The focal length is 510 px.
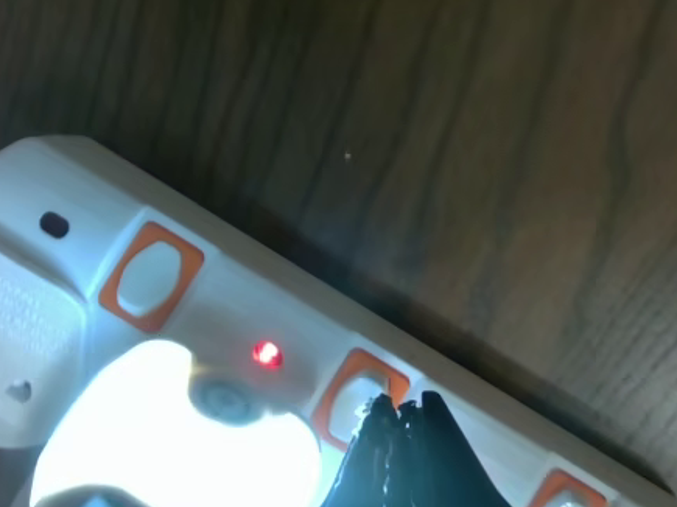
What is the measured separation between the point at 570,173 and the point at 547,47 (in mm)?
29

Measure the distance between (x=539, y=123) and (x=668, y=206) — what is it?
1.41 inches

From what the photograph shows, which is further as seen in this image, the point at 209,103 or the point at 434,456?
the point at 209,103

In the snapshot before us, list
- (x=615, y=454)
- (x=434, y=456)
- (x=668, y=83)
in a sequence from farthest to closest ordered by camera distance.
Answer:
(x=615, y=454), (x=668, y=83), (x=434, y=456)

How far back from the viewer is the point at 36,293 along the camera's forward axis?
0.367 ft

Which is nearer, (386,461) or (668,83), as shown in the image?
(386,461)

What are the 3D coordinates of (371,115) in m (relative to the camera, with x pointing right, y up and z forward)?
(0.008, 0.032, 0.119)

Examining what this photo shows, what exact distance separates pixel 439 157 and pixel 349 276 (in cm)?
3.7

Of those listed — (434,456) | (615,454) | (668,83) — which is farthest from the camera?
(615,454)

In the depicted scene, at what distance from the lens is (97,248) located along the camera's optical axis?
11.4 centimetres

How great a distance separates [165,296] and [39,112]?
64 millimetres

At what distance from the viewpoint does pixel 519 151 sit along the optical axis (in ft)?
0.37

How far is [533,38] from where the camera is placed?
0.11 metres

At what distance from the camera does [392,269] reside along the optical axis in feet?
0.41

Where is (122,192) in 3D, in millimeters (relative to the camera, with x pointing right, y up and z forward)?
(-46, 13, 114)

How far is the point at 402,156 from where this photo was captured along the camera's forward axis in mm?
120

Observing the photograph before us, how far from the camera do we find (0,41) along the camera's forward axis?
0.14 metres

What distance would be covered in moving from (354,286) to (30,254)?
0.07 metres

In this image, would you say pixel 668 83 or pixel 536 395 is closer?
pixel 668 83

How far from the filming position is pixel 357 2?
0.375 ft

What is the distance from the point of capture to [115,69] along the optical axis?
0.427 feet

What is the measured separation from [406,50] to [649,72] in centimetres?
5.4

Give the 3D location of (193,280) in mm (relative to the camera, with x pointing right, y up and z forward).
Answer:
(-31, -6, 113)
